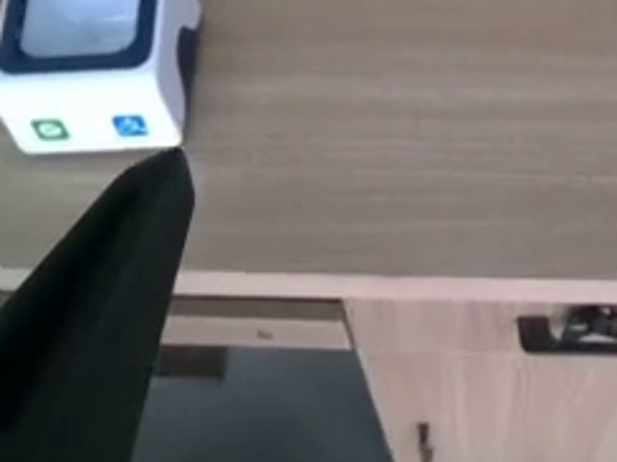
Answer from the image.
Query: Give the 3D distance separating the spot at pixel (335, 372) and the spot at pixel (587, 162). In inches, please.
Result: 29.6 inches
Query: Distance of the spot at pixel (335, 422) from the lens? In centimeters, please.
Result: 112.3 centimeters
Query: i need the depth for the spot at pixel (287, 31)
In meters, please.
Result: 0.536 meters
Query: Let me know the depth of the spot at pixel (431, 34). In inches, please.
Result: 20.4 inches
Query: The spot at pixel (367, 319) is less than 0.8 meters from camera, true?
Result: yes
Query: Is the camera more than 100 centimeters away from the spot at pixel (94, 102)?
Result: no
